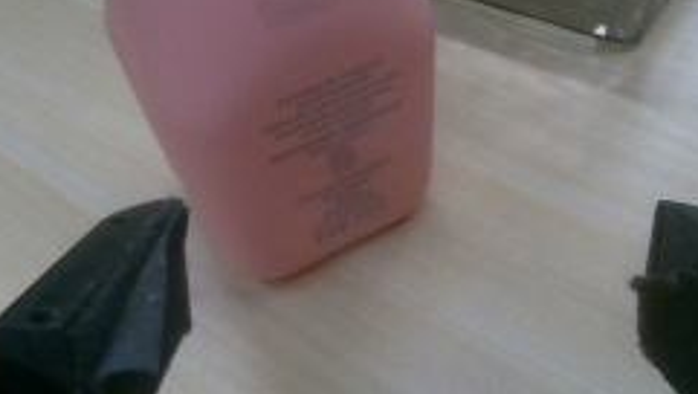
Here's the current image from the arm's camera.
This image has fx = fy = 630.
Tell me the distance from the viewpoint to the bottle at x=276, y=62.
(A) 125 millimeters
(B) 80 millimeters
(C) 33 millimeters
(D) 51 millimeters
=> A
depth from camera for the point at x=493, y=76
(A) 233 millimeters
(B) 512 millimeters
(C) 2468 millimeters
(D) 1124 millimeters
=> A
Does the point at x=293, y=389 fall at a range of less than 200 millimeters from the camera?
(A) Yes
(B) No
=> A
